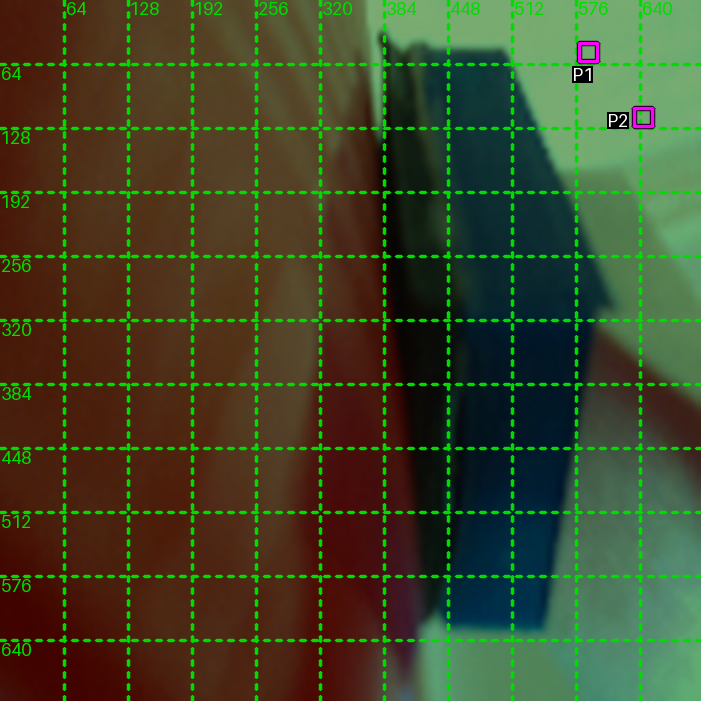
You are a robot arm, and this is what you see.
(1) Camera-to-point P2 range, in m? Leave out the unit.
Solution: 0.241
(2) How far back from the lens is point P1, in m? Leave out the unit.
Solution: 0.226
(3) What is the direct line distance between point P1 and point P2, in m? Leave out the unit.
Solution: 0.031
